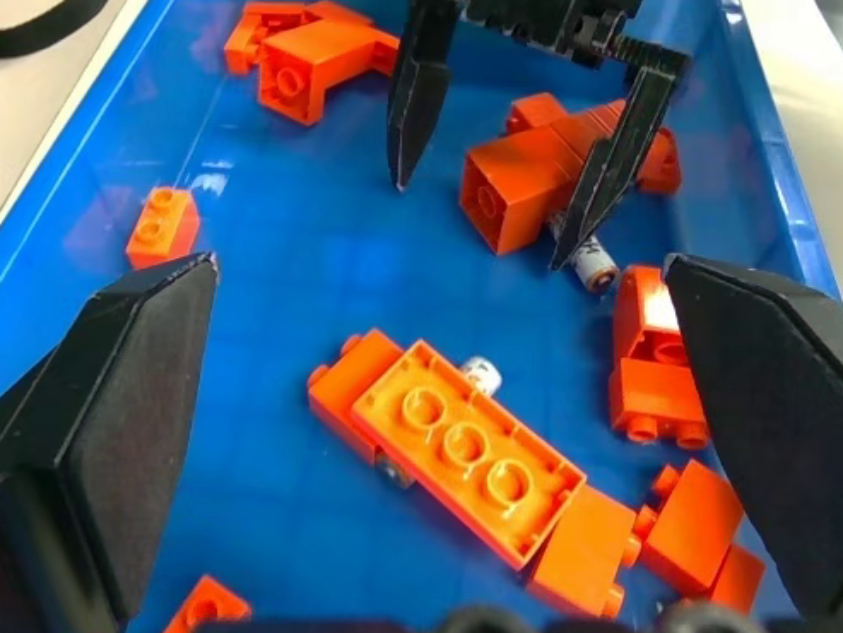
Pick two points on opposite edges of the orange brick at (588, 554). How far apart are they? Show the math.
Actual span ~ 1.8 cm
Edge pixels: (551, 538), (619, 567)
Apparent span = sqrt((619 - 551)**2 + (567 - 538)**2) = 74 px
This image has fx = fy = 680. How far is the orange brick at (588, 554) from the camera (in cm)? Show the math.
Distance from the camera = focal length * actual span / apparent span = 680 * 1.8 / 74 = 16.5 cm
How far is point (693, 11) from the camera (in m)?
0.281
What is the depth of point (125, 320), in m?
0.073
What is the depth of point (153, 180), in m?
0.247
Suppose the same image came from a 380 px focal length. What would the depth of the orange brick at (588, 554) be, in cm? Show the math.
Distance from the camera = focal length * actual span / apparent span = 380 * 1.8 / 74 = 9.2 cm
